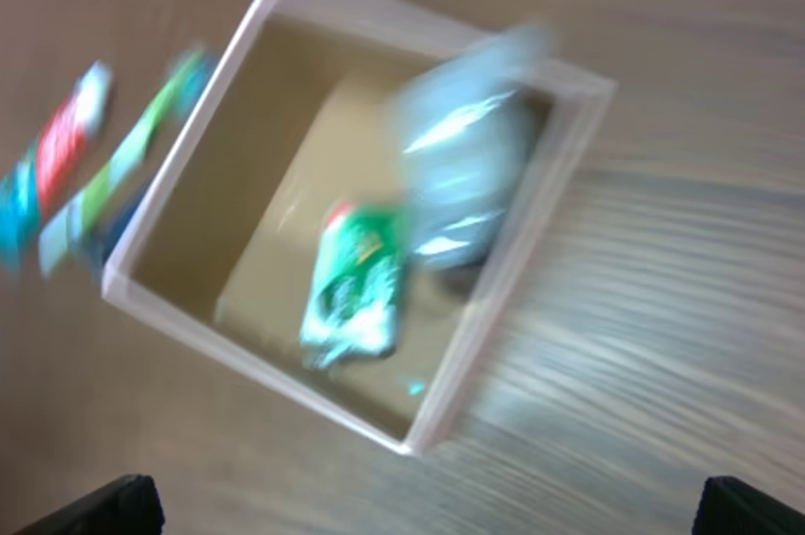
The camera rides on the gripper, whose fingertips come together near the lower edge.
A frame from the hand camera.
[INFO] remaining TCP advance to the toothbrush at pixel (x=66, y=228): 341 millimeters.
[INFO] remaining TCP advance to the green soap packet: 226 millimeters.
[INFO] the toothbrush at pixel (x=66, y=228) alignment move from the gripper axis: Left: 273 millimeters, down: 55 millimeters.
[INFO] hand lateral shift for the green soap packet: Left: 43 millimeters.
